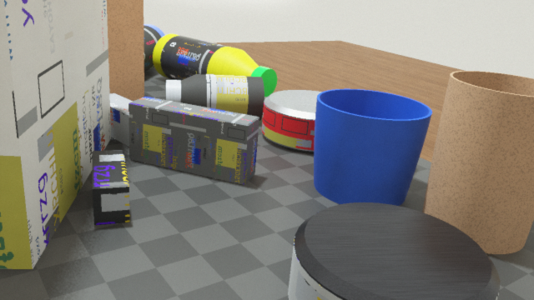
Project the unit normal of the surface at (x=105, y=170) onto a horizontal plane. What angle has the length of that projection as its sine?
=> 0°.
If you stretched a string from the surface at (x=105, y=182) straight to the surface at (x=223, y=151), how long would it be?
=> 8.7 centimeters.
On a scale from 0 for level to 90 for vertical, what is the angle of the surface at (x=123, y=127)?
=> 90°.
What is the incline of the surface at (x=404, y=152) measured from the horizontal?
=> 85°.
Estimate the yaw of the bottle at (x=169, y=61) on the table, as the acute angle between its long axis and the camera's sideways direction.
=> 41°.
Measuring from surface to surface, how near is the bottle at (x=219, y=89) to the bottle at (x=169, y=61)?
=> 1.4 centimeters.
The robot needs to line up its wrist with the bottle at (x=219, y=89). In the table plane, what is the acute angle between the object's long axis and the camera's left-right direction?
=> 11°.
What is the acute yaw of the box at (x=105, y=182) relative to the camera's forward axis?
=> 21°.
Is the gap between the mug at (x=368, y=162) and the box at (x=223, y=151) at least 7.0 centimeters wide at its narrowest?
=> No.
